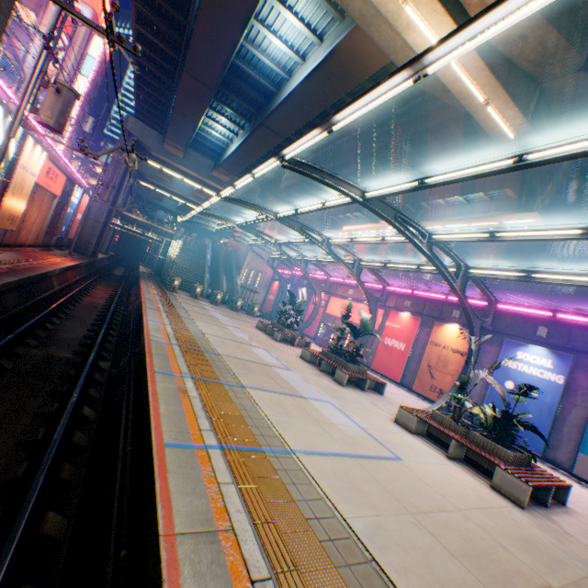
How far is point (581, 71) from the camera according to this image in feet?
34.6

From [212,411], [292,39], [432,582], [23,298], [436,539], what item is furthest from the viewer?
[292,39]

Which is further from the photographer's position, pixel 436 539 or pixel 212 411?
pixel 212 411

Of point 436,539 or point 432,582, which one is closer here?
point 432,582

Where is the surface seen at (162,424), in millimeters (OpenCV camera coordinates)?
(-2251, 2220, 5020)

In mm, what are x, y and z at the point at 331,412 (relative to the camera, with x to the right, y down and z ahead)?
(1101, 3519, 8695)

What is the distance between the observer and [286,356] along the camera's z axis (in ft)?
49.6

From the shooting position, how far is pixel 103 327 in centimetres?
1202

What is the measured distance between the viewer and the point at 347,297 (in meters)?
25.5

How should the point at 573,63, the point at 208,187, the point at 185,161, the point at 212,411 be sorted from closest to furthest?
1. the point at 212,411
2. the point at 573,63
3. the point at 185,161
4. the point at 208,187

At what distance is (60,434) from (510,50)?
1640 centimetres

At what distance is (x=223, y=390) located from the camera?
744 centimetres

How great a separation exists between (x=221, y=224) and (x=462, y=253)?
52522 mm

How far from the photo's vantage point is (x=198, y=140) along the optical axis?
3011 cm

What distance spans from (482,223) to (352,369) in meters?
18.2

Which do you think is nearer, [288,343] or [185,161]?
[288,343]

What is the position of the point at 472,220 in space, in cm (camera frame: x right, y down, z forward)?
(1433, -593, 2358)

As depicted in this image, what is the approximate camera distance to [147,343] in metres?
9.12

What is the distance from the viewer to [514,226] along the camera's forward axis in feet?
73.0

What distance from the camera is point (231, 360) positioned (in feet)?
34.3

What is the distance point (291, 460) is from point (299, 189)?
3244cm

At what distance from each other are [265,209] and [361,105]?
35.7 ft

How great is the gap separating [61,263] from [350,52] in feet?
67.8
